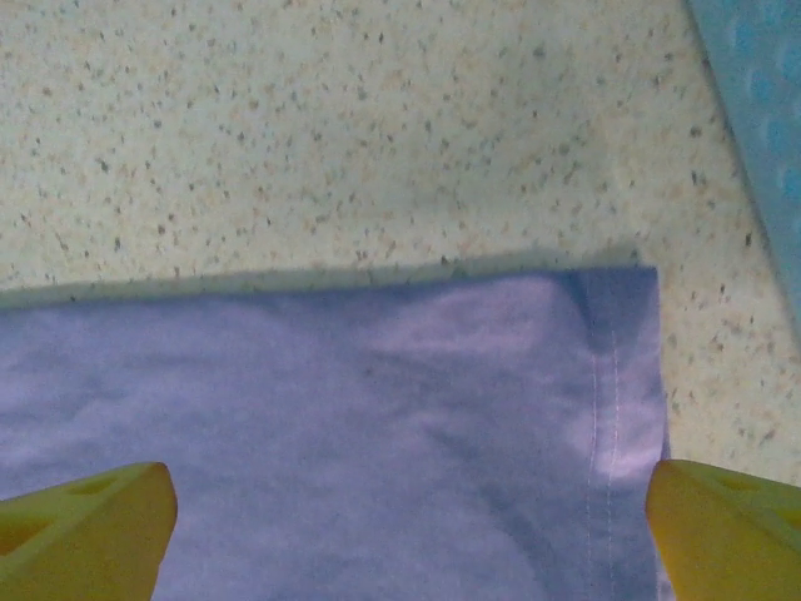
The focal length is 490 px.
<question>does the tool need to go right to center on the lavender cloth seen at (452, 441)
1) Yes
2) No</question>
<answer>1</answer>
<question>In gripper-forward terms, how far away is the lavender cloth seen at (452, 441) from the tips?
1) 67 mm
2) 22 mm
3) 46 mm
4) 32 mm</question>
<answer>1</answer>
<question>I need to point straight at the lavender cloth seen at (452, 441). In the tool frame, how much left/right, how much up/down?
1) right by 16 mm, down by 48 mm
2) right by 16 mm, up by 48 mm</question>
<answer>1</answer>
